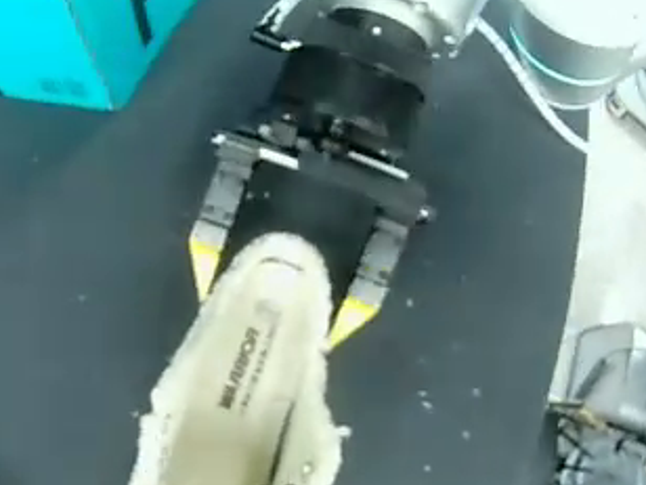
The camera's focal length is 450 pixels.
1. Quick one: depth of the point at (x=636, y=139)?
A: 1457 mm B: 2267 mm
A: 1457 mm
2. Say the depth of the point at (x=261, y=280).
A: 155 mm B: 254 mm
B: 254 mm
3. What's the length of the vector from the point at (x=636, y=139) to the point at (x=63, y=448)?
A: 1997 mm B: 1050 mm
A: 1997 mm
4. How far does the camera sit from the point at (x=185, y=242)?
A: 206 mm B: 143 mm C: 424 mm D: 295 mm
D: 295 mm
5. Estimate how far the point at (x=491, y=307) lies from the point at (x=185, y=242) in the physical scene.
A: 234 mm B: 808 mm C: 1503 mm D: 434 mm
A: 234 mm
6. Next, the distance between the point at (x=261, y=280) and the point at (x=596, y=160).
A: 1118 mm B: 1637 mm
B: 1637 mm
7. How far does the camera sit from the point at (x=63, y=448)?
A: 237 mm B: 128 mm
A: 237 mm
